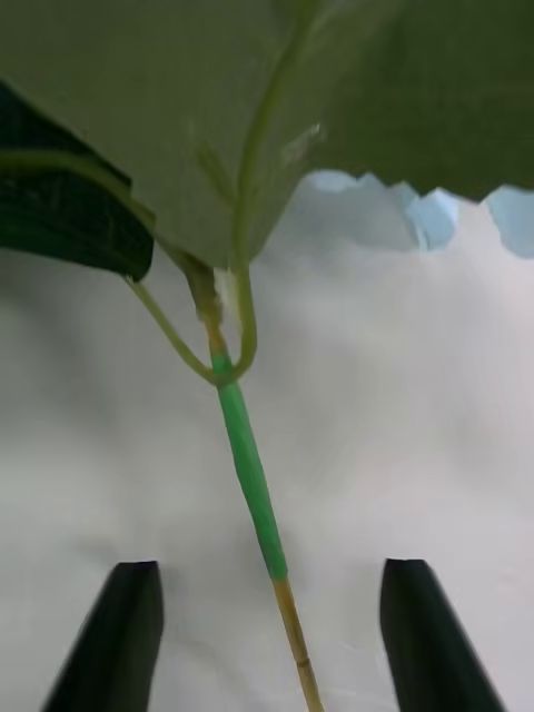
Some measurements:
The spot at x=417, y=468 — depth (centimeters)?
~12.8 centimeters
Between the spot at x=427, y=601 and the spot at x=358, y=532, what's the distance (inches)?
~1.3 inches
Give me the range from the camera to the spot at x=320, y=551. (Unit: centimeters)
~12.2 centimeters
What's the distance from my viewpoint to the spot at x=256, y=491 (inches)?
~4.6 inches
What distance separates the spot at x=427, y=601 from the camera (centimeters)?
~9.2 centimeters
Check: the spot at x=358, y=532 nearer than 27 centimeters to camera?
yep
